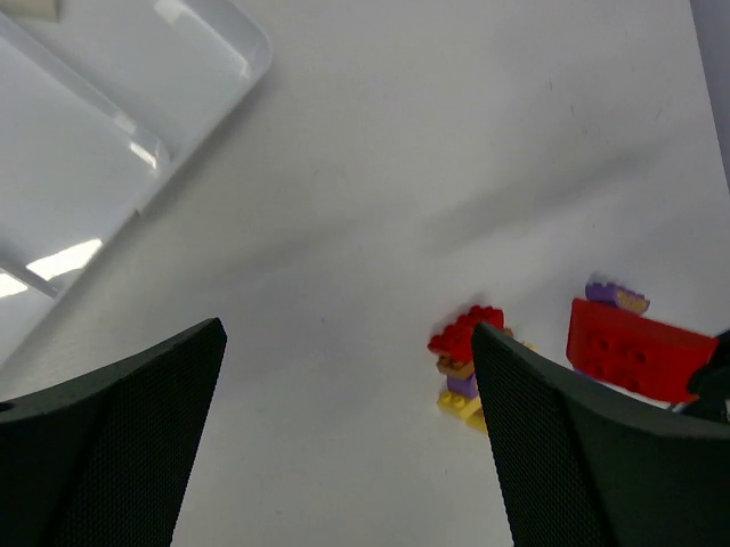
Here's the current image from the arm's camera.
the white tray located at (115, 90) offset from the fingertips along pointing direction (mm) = 177
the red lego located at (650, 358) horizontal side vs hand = right
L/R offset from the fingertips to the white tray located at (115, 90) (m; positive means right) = -0.148
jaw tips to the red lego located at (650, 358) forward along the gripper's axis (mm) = 18
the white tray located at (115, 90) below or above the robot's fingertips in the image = above
